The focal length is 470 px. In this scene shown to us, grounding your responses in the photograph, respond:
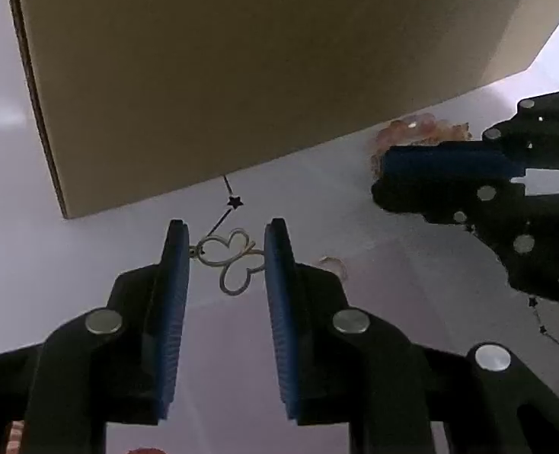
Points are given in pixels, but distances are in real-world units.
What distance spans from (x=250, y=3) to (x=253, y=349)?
0.358 ft

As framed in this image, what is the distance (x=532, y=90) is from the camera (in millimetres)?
269

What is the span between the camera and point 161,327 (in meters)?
0.083

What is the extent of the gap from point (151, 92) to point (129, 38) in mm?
22

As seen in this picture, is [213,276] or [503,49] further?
[503,49]

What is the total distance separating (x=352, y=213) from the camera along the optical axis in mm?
192

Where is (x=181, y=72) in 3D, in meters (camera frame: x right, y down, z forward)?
(-0.026, -0.040, 0.116)

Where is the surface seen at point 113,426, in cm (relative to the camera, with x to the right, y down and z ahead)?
(-4.9, 6.6, 13.3)

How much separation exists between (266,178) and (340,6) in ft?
0.271

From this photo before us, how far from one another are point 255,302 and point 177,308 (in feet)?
0.238

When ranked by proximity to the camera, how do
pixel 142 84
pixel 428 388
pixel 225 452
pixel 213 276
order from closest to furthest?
1. pixel 428 388
2. pixel 142 84
3. pixel 225 452
4. pixel 213 276

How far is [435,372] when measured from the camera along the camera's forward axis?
0.077 meters

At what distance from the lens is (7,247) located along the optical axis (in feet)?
0.484

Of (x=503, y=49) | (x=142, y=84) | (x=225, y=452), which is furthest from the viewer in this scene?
(x=503, y=49)

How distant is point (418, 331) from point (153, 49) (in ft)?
0.451

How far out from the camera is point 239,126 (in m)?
0.155

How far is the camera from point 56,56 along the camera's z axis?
90 millimetres

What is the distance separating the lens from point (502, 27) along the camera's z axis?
0.194m

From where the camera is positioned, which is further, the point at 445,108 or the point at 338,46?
the point at 445,108

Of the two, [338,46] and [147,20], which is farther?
[338,46]

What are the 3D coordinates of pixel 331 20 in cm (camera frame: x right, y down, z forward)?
(1.6, -5.9, 12.6)

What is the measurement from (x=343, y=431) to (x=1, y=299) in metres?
0.123

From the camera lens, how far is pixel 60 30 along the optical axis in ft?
0.276
